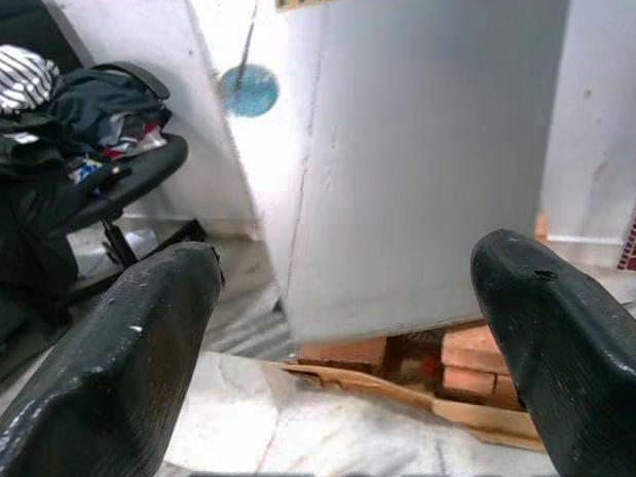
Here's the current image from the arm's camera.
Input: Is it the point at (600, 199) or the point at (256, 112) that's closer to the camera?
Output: The point at (256, 112).
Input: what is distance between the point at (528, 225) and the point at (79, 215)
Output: 937 millimetres.
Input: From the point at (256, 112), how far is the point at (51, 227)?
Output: 667 millimetres.
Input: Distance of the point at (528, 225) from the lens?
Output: 693 millimetres.
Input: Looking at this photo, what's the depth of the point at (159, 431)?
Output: 74 millimetres.
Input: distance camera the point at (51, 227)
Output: 936 millimetres.
